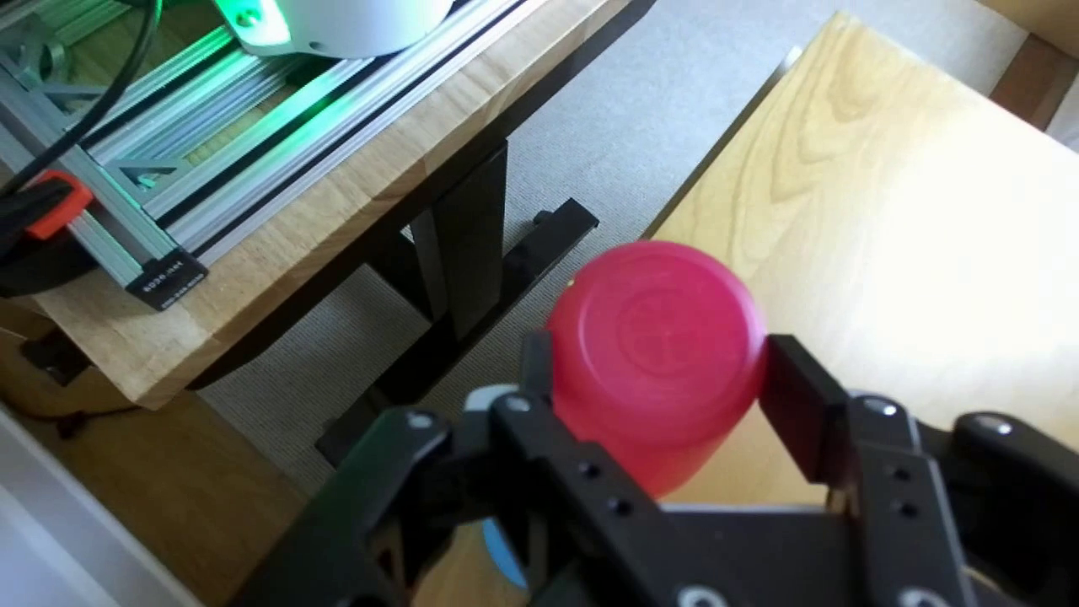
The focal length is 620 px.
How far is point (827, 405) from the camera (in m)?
0.13
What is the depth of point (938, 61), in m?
1.53
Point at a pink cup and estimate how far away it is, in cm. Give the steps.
Pixel: (656, 324)
Edges: (569, 286), (738, 421)
Span in the image = sqrt((738 - 569)^2 + (421 - 286)^2) = 216 px
Physical span ≈ 5.5 cm
Distance from the camera = focal length * physical span / span in the image = 620 * 5.5 / 216 = 15.8 cm
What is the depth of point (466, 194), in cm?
59.2
